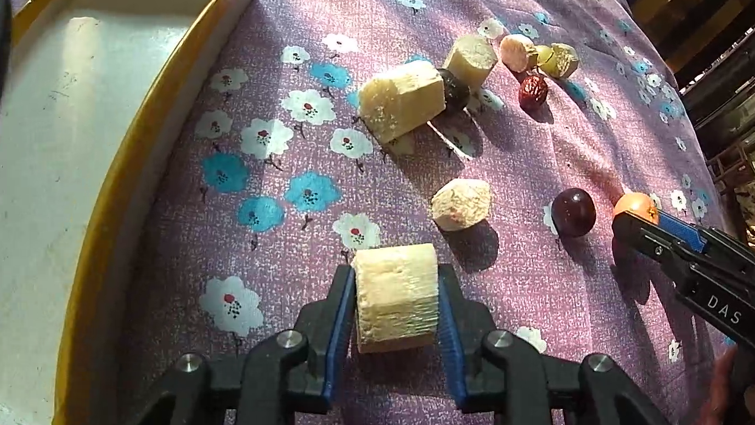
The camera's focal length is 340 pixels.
Does the pale sugarcane chunk exceed the width that fits between gripper fingers opened to 6 cm?
A. No
B. Yes
A. No
Versus the yellow-rimmed cardboard box at column 140, row 117, is the pale sugarcane chunk further right or further left in the image?
A. right
B. left
A. right
To place the pale sugarcane chunk at the yellow-rimmed cardboard box at column 140, row 117, would a person move it down or up in the picture?
A. down
B. up
B. up
